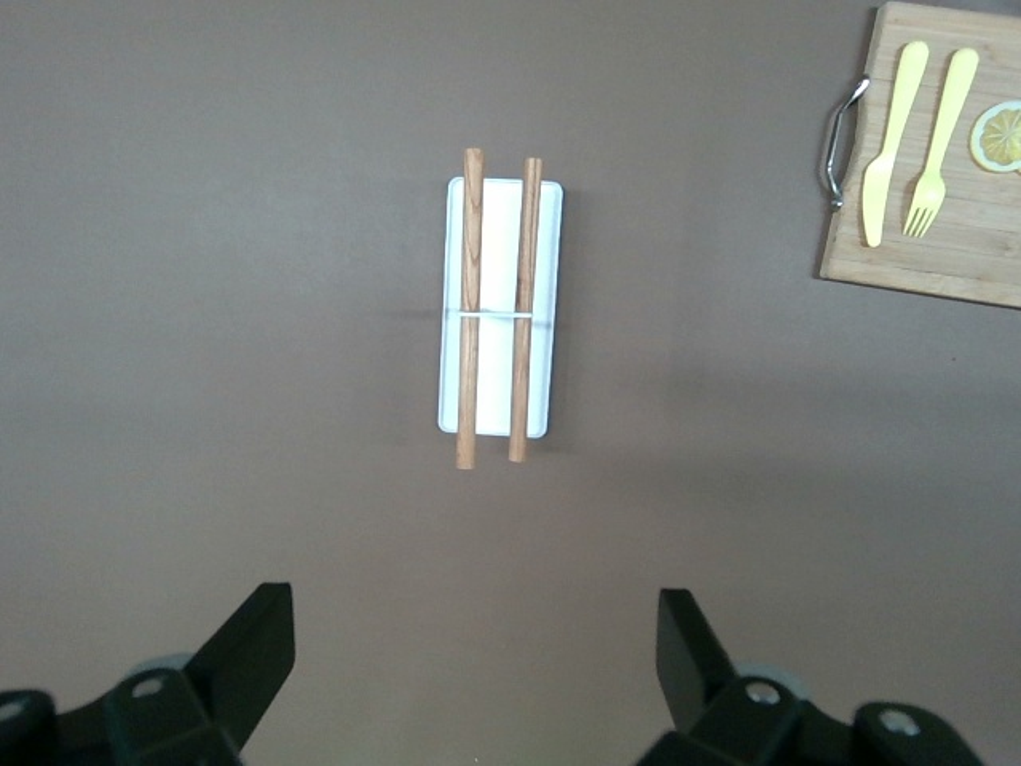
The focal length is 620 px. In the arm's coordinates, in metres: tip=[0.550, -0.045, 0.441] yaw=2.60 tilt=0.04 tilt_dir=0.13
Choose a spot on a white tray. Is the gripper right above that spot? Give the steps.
White tray: at (501, 192)
Going straight down, the gripper lands at: (516, 417)
Error right in the image ≈ -0.010 m
Error up in the image ≈ 0.193 m
Image right, in the arm's axes = (cos(yaw), sin(yaw)) = (cos(2.60), sin(2.60)) = (-0.857, 0.516)
Image up, in the arm's axes = (-sin(yaw), cos(yaw)) = (-0.516, -0.857)
Move = error right × image right + error up × image up = -0.010 × (-0.857, 0.516) + 0.193 × (-0.516, -0.857) = (-0.091, -0.171) m
Goal = tip + move = (0.550, -0.045) + (-0.091, -0.171) = (0.459, -0.216) m
Length of the move = √((-0.091)² + (-0.171)²) = 0.194 m
Lined up (within 0.02 m)? 0.194 ≥ 0.02, so no
